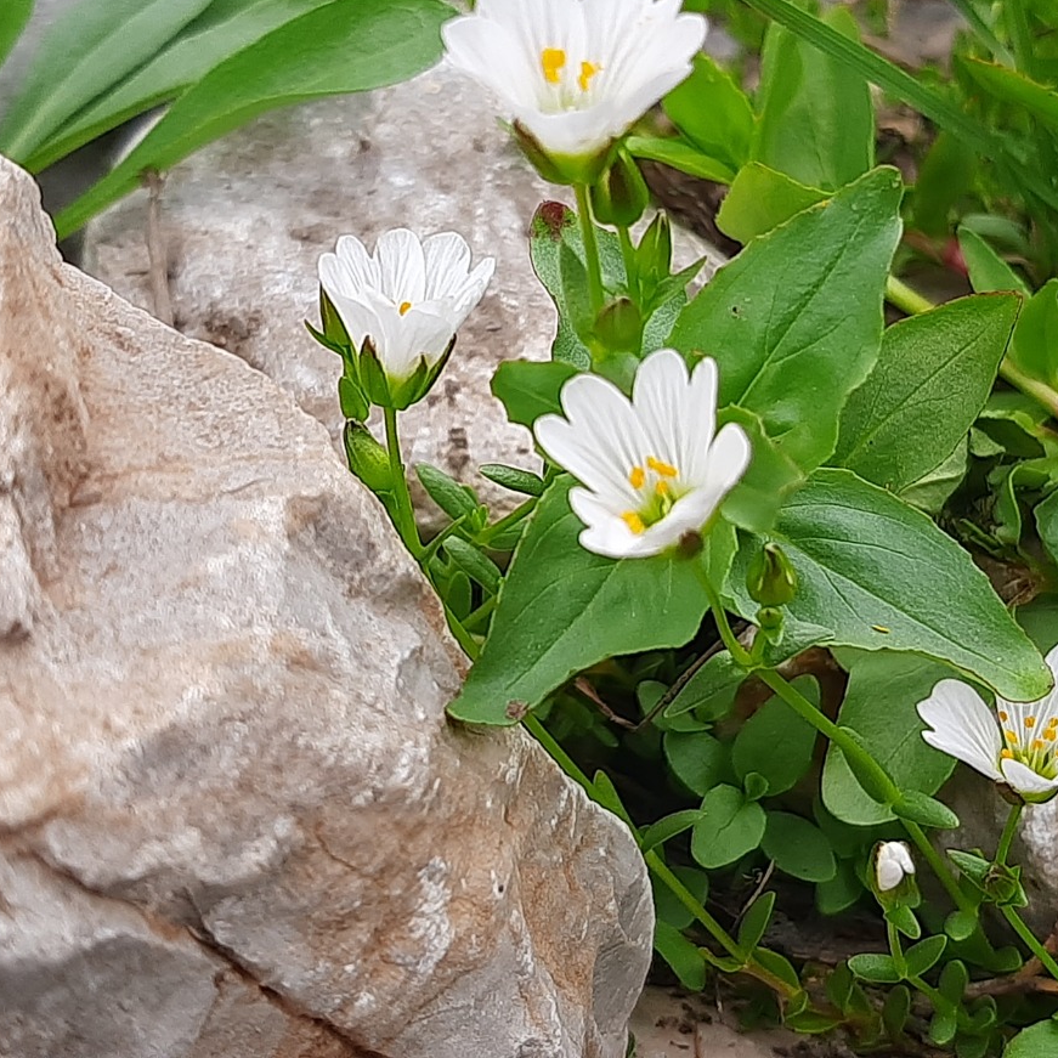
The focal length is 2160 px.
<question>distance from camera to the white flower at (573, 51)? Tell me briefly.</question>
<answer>The z-distance from the camera to the white flower at (573, 51) is 0.152 m.</answer>
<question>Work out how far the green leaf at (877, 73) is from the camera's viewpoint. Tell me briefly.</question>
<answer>From the lens, the green leaf at (877, 73) is about 0.196 m away.</answer>
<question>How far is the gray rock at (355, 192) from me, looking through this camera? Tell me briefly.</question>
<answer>The camera is separated from the gray rock at (355, 192) by 0.215 m.</answer>
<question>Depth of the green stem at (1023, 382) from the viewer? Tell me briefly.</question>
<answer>The green stem at (1023, 382) is at a depth of 0.195 m.</answer>
